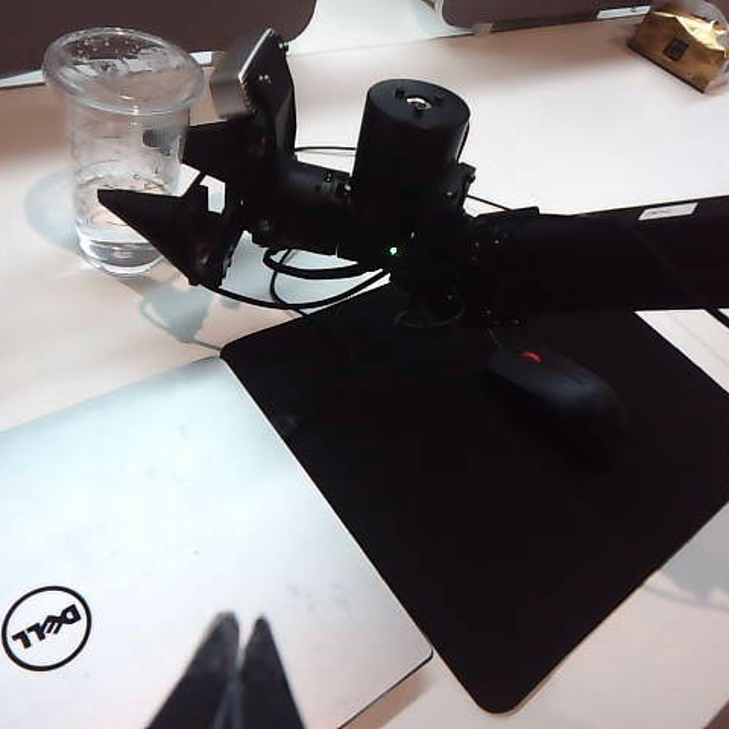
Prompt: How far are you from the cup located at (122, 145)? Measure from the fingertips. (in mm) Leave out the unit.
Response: 390

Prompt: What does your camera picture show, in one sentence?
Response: It shows a tabletop with a black robot arm near a clear cup, along with a silver laptop, a computer mouse on a dark mat and a gold packet.

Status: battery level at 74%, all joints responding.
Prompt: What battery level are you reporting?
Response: 74%

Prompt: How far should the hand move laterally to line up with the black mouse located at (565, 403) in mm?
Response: right: 187

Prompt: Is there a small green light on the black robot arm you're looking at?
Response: Yes, there is.

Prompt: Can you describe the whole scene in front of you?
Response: A black robot arm with an open gripper reaches in from the right over a pale table, close to a clear cup of liquid. Below it are a black mouse on a black mat and a closed silver Dell laptop, and a shiny gold packet sits at the far right. The dark tips of my own gripper show at the bottom edge.

